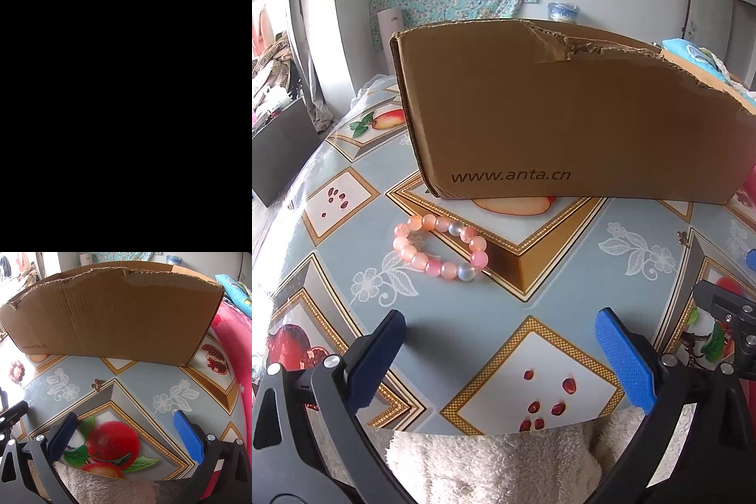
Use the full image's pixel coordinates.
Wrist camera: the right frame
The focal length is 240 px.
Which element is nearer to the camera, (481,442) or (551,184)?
(481,442)

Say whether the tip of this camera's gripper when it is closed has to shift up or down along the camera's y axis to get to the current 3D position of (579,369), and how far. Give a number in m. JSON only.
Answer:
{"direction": "down", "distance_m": 0.024}

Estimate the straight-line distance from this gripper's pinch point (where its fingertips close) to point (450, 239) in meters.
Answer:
0.051

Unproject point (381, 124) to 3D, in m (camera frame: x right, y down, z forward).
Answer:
(-0.149, -0.155, 0.231)

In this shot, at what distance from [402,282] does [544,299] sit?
0.078 m

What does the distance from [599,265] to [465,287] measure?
7.7 centimetres

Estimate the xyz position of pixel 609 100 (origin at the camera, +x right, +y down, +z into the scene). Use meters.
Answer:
(0.055, -0.078, 0.096)

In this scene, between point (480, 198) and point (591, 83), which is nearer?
point (591, 83)

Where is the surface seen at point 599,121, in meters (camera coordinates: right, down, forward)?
(0.052, -0.071, 0.108)

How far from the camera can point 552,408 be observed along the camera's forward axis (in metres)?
0.091

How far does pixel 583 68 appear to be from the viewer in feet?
0.269

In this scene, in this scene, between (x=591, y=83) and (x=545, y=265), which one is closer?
(x=591, y=83)

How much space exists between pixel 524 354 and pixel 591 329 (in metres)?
0.036

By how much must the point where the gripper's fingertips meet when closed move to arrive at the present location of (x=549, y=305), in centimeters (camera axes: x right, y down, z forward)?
(2.5, -0.5, -1.3)

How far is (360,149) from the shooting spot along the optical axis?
0.202 metres

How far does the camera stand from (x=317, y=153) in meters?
0.209

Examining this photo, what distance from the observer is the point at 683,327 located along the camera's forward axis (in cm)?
10.7

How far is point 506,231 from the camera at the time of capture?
0.472ft

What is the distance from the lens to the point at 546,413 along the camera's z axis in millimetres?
90

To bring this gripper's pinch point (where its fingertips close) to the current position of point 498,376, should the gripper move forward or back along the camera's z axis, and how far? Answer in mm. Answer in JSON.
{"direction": "back", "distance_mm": 31}

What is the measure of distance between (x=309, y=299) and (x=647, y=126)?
9.31 inches

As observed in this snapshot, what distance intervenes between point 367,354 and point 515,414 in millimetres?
68

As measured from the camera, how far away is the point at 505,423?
0.287 ft

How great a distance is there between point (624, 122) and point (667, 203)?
0.309 ft

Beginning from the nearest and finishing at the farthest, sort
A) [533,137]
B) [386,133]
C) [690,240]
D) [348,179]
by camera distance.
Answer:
1. [533,137]
2. [690,240]
3. [348,179]
4. [386,133]

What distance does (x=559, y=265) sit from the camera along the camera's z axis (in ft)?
0.430

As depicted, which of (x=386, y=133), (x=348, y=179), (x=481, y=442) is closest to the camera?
(x=481, y=442)
